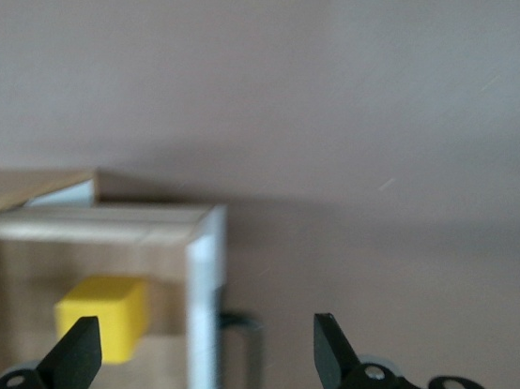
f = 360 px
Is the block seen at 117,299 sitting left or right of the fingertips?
left

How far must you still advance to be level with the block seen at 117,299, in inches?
4.6

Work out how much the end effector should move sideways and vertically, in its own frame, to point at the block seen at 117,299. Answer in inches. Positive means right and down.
-3.0, 1.6

